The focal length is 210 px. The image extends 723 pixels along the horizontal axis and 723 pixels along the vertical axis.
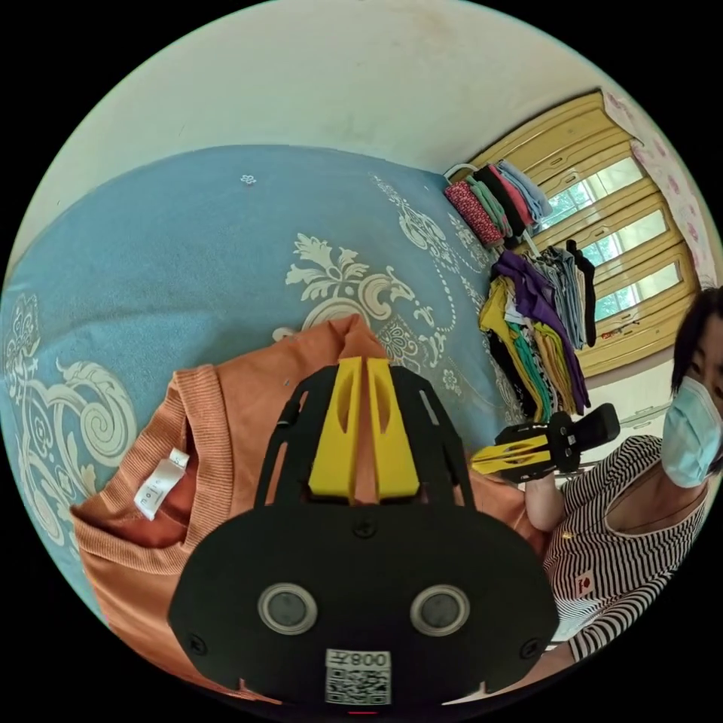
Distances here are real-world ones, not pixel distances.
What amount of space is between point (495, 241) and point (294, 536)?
3.662 ft

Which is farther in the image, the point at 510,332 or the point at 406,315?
the point at 510,332

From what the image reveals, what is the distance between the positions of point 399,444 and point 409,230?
47.9 centimetres

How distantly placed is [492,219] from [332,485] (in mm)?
1121

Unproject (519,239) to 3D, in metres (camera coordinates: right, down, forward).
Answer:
(0.917, -0.764, 0.914)

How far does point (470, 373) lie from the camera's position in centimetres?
37.9

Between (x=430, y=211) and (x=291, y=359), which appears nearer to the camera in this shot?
(x=291, y=359)

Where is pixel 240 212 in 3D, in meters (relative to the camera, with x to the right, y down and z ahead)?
(-0.152, -0.190, 0.189)

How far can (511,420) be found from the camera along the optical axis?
17.81 inches

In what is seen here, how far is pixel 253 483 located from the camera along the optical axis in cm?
13.6

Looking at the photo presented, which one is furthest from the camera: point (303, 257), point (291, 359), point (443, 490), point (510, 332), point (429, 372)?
point (510, 332)

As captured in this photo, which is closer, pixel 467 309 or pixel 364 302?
pixel 364 302

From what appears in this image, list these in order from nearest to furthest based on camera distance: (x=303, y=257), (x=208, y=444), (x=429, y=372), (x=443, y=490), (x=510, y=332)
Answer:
(x=443, y=490), (x=208, y=444), (x=303, y=257), (x=429, y=372), (x=510, y=332)

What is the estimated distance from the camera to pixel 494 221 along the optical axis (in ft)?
2.334

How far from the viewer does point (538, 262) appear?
548mm

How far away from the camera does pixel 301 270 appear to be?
0.730 ft

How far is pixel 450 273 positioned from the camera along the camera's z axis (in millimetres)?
461

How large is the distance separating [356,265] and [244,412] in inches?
9.30

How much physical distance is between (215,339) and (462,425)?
354 millimetres

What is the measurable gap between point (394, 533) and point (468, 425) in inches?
13.42

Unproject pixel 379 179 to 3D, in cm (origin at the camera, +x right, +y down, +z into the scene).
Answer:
(4.0, -49.8, 42.7)

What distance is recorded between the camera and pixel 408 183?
0.542 metres

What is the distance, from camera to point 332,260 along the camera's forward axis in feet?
0.833
